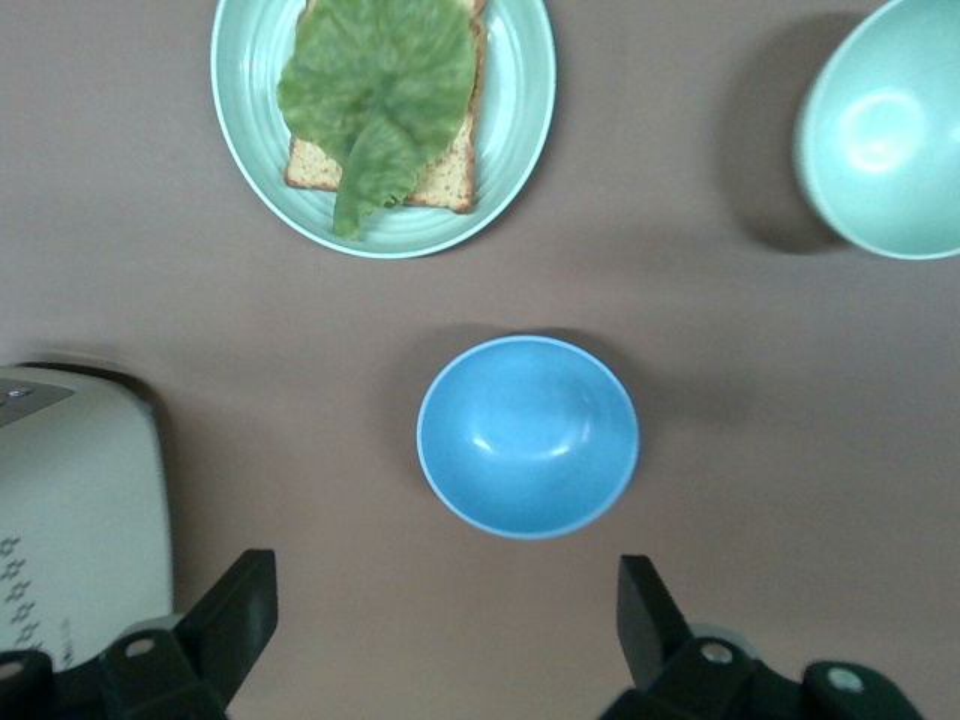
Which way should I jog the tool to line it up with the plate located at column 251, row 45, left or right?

Left.

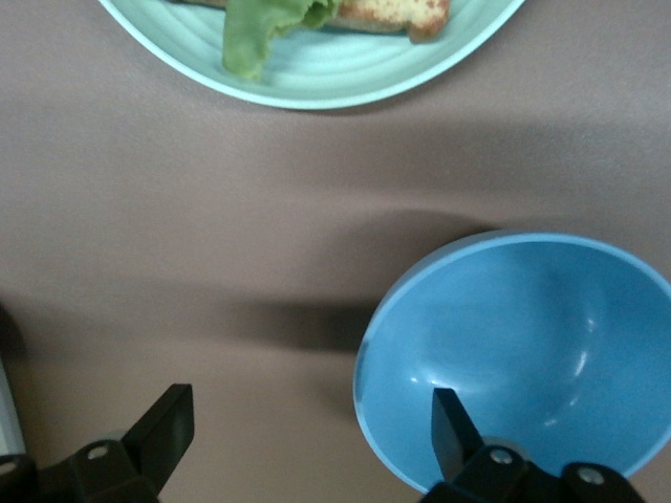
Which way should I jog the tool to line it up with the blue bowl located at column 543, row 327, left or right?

Right.

